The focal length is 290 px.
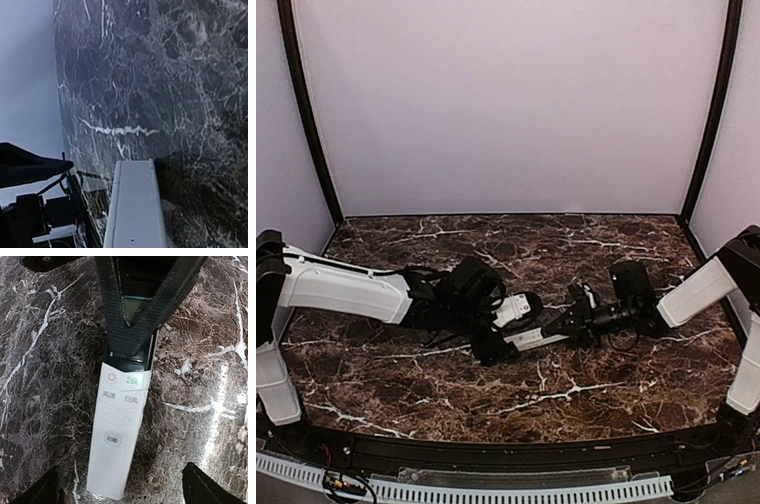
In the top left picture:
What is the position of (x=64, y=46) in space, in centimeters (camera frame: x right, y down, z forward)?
(-10.6, -13.8, 50.4)

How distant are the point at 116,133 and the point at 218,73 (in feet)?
0.526

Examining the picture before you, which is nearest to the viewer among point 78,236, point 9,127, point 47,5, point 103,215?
point 103,215

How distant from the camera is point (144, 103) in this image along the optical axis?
19.6cm

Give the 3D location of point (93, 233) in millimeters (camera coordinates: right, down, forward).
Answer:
(-54, 187, 479)

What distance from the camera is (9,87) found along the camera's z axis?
680mm

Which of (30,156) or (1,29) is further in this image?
(1,29)

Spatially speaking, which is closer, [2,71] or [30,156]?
[30,156]

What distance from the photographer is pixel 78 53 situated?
385mm

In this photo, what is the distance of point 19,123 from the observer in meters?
0.710

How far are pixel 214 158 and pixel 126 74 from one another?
0.116 metres

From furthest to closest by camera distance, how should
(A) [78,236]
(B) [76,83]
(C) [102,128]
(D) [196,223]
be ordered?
(A) [78,236]
(B) [76,83]
(C) [102,128]
(D) [196,223]

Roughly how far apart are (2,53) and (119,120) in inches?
20.53

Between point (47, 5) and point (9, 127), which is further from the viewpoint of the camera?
point (9, 127)

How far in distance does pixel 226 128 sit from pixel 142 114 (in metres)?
0.091

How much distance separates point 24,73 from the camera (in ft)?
2.239

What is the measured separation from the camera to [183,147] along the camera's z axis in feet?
0.497

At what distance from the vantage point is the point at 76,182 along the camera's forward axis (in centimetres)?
58.1

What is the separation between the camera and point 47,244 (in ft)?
2.281

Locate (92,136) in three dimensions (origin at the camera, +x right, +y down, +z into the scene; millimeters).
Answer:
(-39, 15, 366)

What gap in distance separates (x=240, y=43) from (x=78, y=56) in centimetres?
31.2

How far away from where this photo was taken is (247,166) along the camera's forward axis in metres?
0.104

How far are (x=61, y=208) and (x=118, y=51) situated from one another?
1.391 ft
